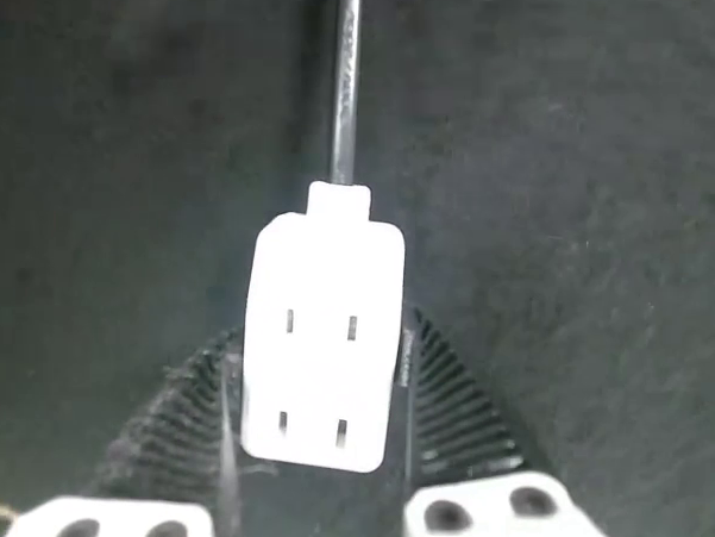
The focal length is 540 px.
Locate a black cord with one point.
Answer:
(344, 79)

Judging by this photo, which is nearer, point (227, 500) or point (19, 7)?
point (227, 500)

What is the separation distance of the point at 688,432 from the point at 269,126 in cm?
15.9

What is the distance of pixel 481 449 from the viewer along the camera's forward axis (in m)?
0.089

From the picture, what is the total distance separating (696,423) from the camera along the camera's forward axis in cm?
17.3

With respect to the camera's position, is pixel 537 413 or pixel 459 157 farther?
pixel 537 413

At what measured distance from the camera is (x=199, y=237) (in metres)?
0.127

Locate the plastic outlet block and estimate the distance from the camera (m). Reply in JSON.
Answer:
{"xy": [322, 269], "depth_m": 0.107}

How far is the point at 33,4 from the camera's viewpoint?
0.350ft

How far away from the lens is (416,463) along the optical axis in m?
0.089

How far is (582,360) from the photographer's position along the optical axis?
157 mm

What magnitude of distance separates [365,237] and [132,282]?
2.37 inches

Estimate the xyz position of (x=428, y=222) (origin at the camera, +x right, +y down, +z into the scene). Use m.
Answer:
(0.018, -0.012, 0.136)

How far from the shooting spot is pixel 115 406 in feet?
0.454

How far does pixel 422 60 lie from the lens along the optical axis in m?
0.122

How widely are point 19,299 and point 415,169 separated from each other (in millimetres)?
98

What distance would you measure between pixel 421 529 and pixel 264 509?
9.4cm

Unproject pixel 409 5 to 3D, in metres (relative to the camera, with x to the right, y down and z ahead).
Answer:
(0.011, -0.058, 0.118)
